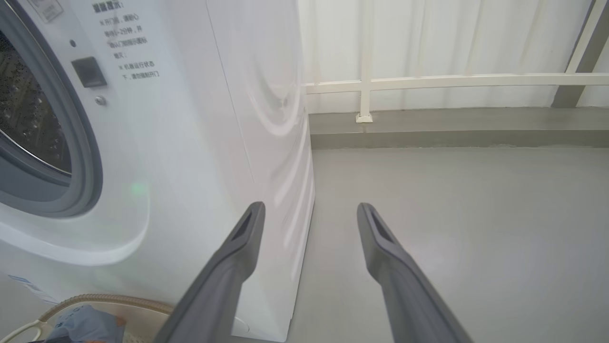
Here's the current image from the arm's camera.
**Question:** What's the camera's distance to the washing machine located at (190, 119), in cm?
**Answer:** 16.2

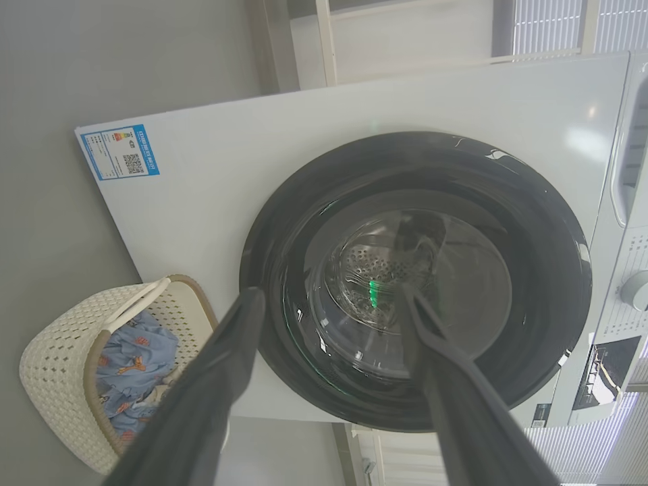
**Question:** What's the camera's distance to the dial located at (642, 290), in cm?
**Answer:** 39.7

